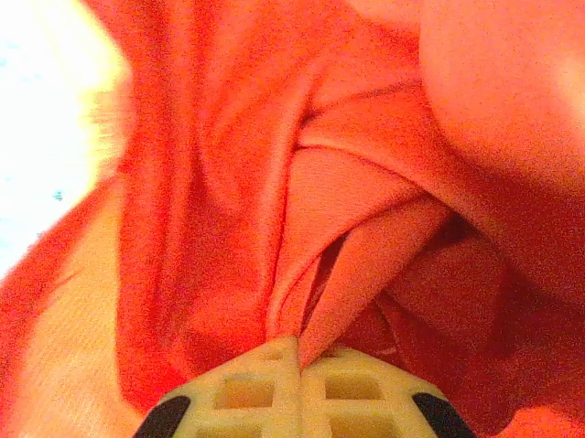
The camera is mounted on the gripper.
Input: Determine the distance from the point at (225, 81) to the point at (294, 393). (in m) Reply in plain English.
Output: Straight-line distance, the point at (225, 81) to the point at (294, 393): 0.107 meters.
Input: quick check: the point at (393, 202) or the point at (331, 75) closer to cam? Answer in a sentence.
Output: Comparing how far the point at (393, 202) and the point at (331, 75) are from the camera, the nearer is the point at (393, 202).
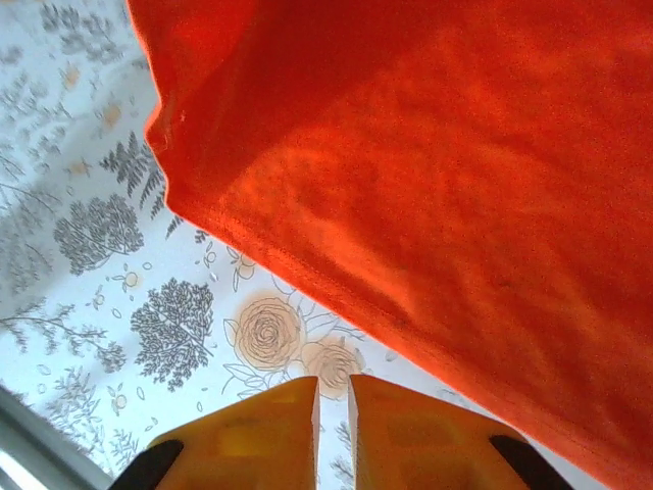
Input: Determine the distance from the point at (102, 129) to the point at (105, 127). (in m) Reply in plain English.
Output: Straight-line distance, the point at (102, 129) to the point at (105, 127): 0.003 meters.
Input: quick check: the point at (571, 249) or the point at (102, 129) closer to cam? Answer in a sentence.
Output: Comparing how far the point at (571, 249) and the point at (102, 129) are from the camera, the nearer is the point at (571, 249).
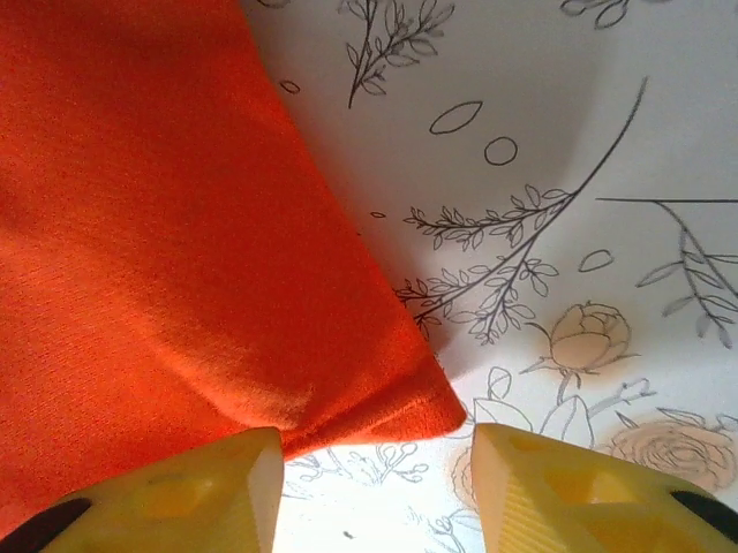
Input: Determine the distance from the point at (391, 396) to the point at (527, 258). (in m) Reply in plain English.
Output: Straight-line distance, the point at (391, 396) to the point at (527, 258): 0.046 meters.
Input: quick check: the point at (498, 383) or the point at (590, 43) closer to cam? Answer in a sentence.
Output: Comparing how far the point at (498, 383) and the point at (590, 43) are from the camera, the nearer is the point at (590, 43).
